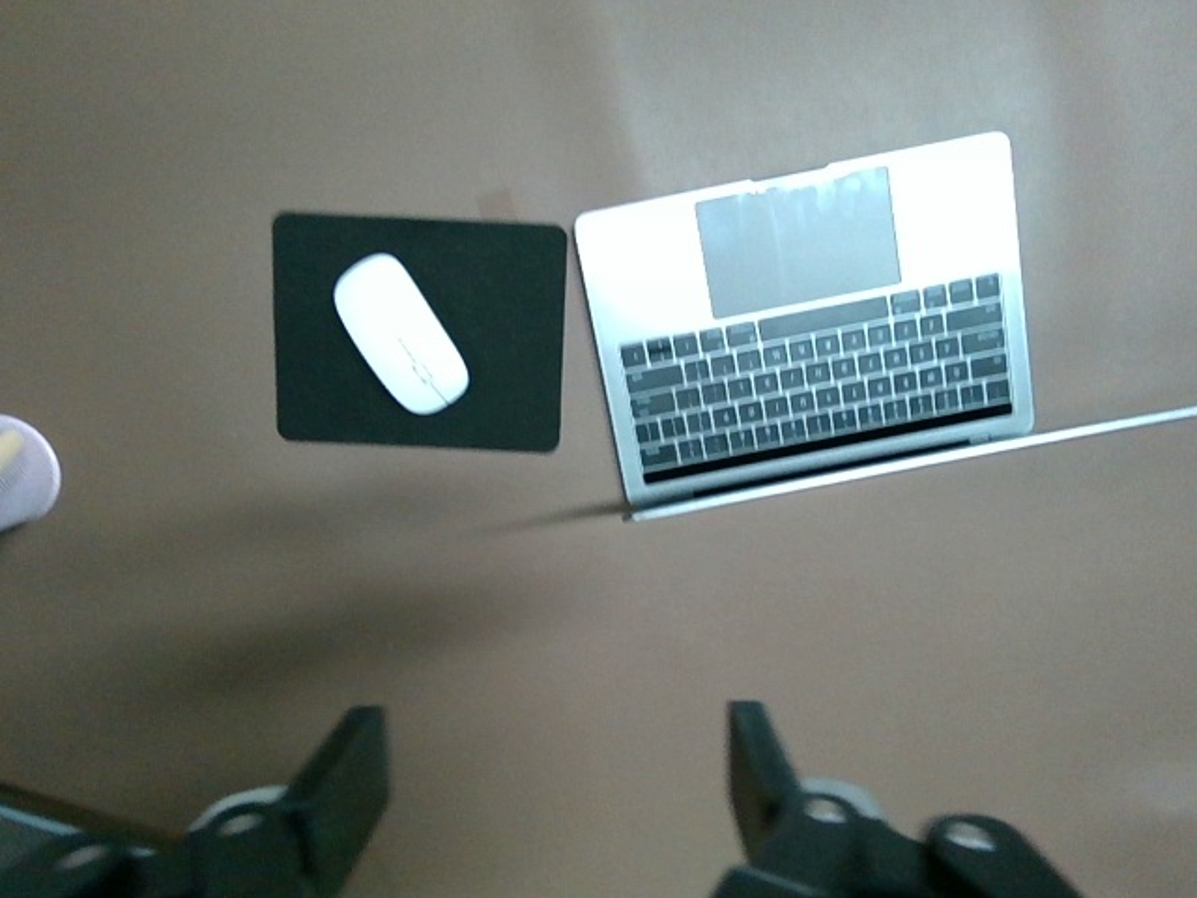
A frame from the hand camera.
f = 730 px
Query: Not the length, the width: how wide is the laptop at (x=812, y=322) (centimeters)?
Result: 20.8 cm
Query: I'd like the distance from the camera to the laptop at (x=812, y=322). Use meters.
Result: 0.509 m
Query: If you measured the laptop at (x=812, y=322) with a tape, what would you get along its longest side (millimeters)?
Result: 302 mm
